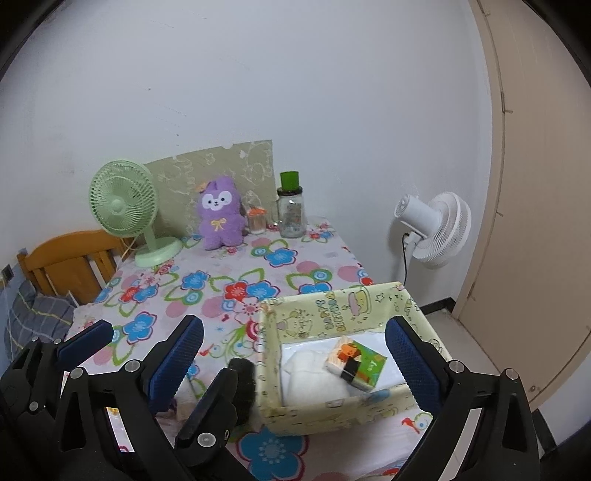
how far away is point x=171, y=348 from the camera in this shot
Report lengths in m.
~0.079 meters

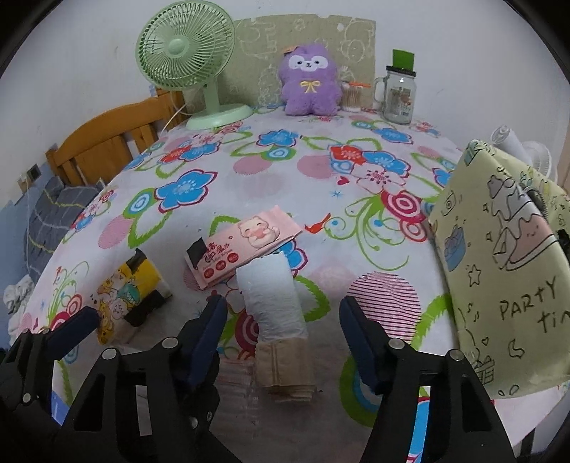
how far away is point x=205, y=352 from the camera in this shot
Report lengths in m.
~0.074 meters

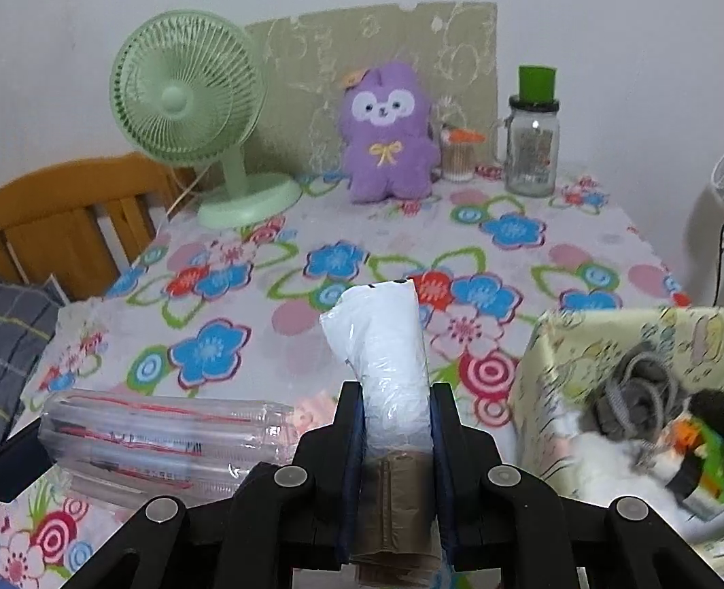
how far away is point x=519, y=446 from the camera in this shot
Report lengths in m.
~0.235 meters

